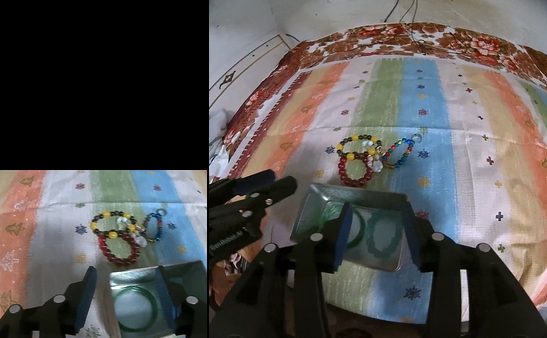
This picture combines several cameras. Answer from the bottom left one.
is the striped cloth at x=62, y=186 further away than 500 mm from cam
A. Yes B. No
B.
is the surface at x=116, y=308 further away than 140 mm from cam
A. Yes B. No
A.
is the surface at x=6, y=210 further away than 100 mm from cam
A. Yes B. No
A.
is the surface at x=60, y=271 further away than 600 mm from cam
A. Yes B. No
B.
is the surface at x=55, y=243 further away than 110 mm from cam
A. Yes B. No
A.
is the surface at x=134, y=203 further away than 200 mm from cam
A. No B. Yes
B.
